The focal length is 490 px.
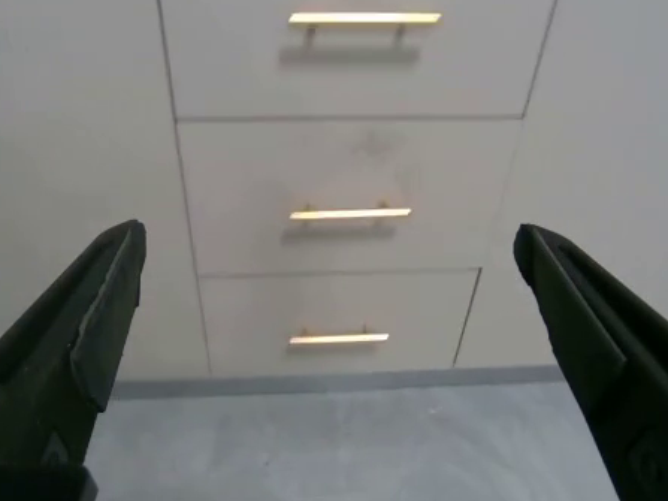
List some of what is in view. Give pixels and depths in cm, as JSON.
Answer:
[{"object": "drawers", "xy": [362, 175], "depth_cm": 62.7}]

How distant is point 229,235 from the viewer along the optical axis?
65.0 cm

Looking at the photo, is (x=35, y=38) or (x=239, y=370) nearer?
(x=35, y=38)

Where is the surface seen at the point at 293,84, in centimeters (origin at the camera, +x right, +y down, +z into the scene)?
(-4.6, -18.5, 54.3)

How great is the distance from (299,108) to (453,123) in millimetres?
188

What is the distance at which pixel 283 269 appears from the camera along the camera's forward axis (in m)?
0.701

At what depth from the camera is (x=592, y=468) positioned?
83.4 cm

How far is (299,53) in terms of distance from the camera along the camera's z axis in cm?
52.4

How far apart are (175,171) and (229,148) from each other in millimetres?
72

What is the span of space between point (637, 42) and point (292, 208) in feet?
1.458

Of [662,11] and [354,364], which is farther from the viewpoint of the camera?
[354,364]

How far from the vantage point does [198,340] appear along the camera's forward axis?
2.511 feet

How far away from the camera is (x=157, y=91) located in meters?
0.520

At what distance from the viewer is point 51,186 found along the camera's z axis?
573 mm

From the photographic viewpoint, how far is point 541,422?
869 millimetres

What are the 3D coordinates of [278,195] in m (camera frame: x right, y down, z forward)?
(-0.072, -0.071, 0.624)

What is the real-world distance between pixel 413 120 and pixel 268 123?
17.3cm
